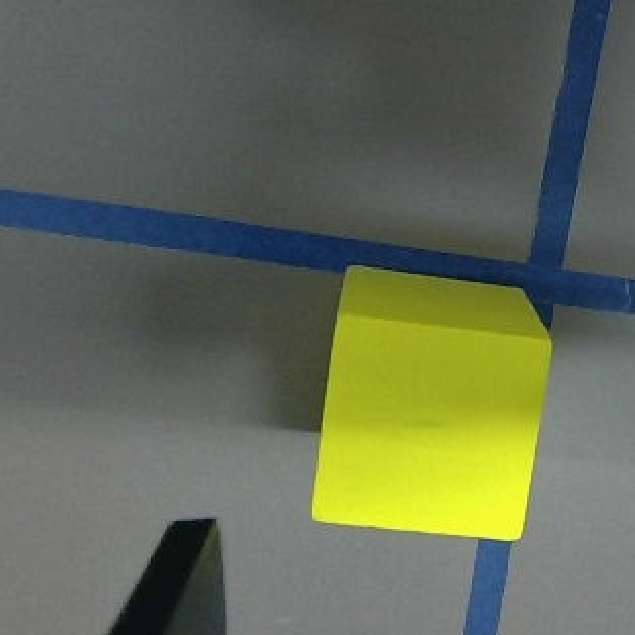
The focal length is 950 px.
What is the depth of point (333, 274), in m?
0.262
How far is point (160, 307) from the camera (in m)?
0.260
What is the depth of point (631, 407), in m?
0.272
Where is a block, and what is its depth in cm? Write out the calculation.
Position in the image: (440, 364)
Opposite edges: (328, 392), (540, 421)
Span in the image = √((540 − 328)² + (421 − 392)²) = 214 px
Physical span ≈ 4.9 cm
Distance = focal length × physical span ÷ span in the image = 950 × 4.9 ÷ 214 = 21.8 cm
